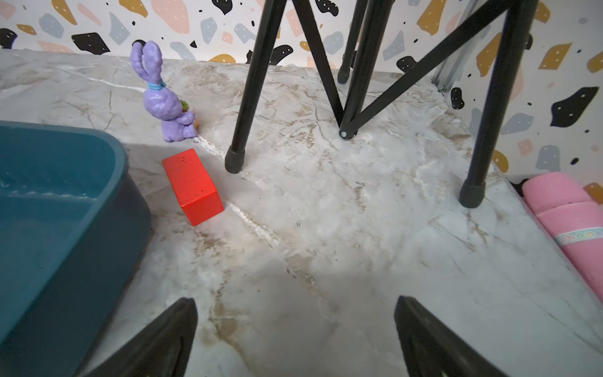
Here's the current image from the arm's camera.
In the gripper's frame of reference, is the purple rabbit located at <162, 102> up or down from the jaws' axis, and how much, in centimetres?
6 up
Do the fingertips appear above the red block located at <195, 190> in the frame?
no
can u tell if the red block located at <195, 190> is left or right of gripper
left
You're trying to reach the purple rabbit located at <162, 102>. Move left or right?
left
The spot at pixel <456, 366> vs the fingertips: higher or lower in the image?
lower
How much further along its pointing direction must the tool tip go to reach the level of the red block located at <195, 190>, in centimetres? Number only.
9
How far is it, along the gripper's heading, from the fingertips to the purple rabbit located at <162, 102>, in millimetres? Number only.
156
